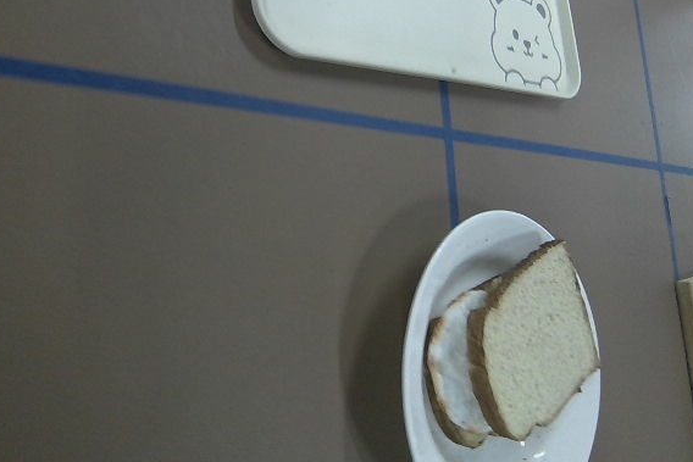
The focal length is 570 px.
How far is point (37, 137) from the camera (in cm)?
26.6
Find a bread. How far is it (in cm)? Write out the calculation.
Position in the image: (530, 343)
Edge pixels: (507, 273), (551, 422)
Apparent size = sqrt((551 - 507)^2 + (422 - 273)^2) = 155 px
Real size: about 10.3 cm
Distance from the camera = focal length * real size / apparent size = 570 * 10.3 / 155 = 37.9 cm
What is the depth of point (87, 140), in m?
0.279
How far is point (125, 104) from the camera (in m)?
0.294
